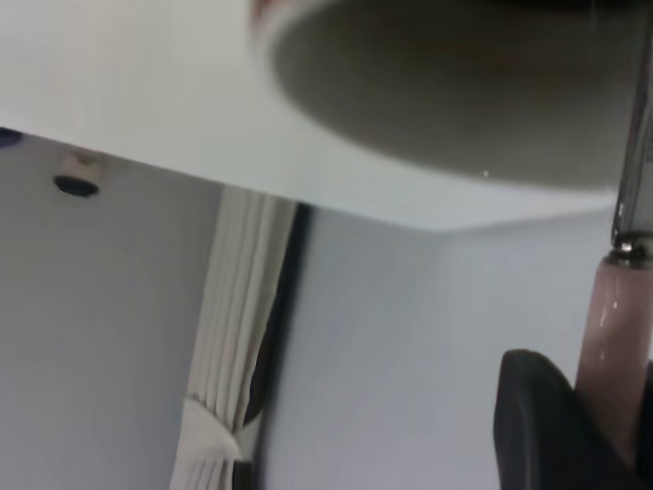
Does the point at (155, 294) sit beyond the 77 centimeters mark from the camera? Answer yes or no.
Yes.

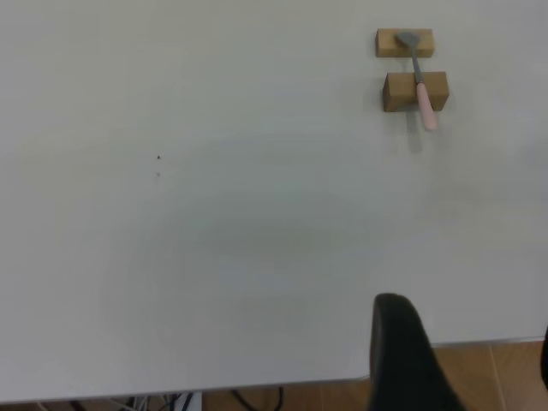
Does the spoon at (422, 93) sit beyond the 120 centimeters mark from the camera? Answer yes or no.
No.

